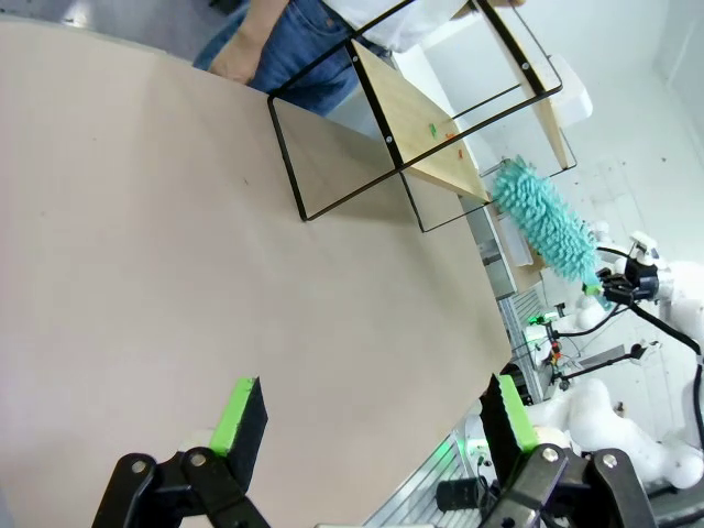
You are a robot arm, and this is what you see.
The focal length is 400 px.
(1) farther from camera: the point at 169,376 than the shelf at 414,111?
A: Yes
B: No
Solution: B
(2) Depth to the duster at 545,221, please.
A: 59.9cm
B: 106.5cm
Solution: A
(3) Am I right that the point at 482,330 is closer to the camera than the point at 241,199, or not?
A: No
B: Yes
Solution: A
